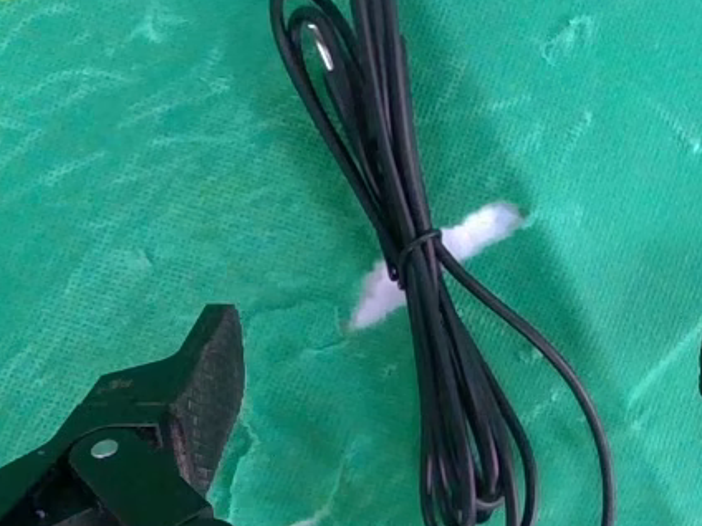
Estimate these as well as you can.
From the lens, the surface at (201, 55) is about 17.7 centimeters away.
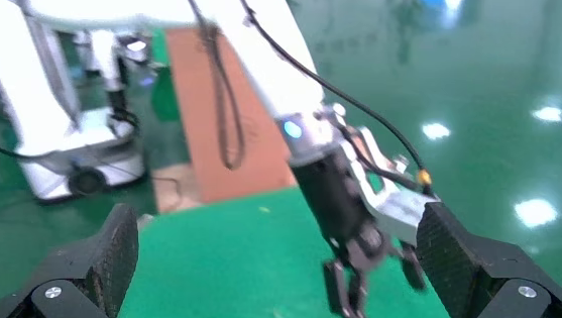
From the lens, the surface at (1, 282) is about 66.0 centimeters away.
